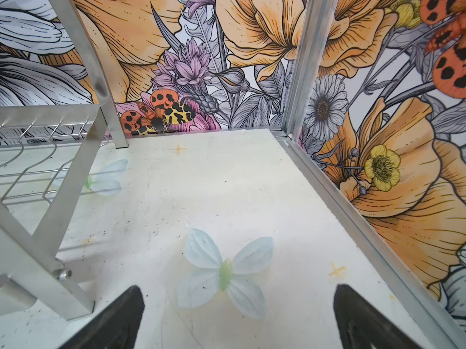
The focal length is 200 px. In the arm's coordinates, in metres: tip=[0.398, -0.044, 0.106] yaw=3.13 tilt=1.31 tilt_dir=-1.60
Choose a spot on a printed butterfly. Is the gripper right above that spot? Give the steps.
Printed butterfly: pixel (221, 275)
Spot straight below the gripper: (229, 348)
Offset right in the picture: about -0.010 m
Offset up in the picture: about 0.057 m
Picture right, in the arm's axes = (cos(yaw), sin(yaw)) = (cos(3.13), sin(3.13)) = (-1.000, 0.012)
Picture up, in the arm's axes = (-sin(yaw), cos(yaw)) = (-0.012, -1.000)
Move = offset right * picture right + offset up * picture up = -0.010 * (-1.000, 0.012) + 0.057 * (-0.012, -1.000) = (0.009, -0.057) m
Goal = tip + move = (0.398, -0.044) + (0.009, -0.057) = (0.407, -0.101) m
Length of the move = sqrt(0.009^2 + (-0.057)^2) = 0.058 m
Lined up (within 0.02 m)? 0.058 >= 0.02, so no
